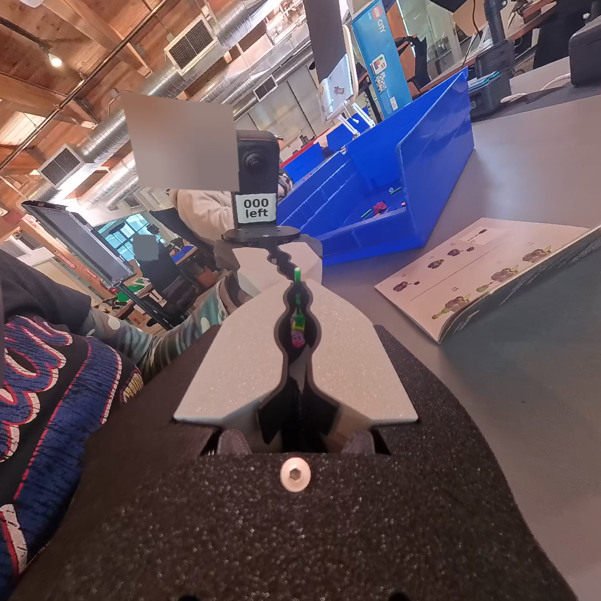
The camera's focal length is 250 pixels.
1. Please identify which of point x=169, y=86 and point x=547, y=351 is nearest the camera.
point x=547, y=351
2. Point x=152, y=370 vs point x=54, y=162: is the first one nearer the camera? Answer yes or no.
Yes.
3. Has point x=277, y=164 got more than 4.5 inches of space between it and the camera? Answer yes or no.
Yes.
